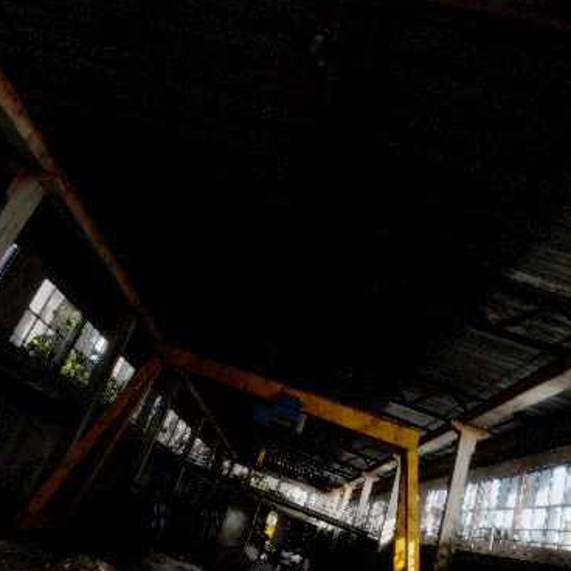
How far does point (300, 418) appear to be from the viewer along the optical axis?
16071mm

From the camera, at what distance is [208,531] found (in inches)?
1450

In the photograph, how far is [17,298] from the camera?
15808mm

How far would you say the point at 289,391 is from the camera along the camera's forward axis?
16.7m

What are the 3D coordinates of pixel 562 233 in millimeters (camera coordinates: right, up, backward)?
(5292, 961, -9854)

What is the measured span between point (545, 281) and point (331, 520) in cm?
1838

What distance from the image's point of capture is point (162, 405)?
997 inches

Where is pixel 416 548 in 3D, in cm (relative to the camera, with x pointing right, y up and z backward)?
(367, -750, -1396)

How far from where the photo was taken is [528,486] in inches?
705

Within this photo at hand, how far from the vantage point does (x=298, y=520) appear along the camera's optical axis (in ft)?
194

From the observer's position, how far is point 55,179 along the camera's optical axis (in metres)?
10.6

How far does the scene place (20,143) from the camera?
10.1 meters

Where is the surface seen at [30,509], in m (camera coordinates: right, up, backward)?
(-7.34, -6.45, -13.63)

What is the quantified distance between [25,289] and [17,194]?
21.8 feet
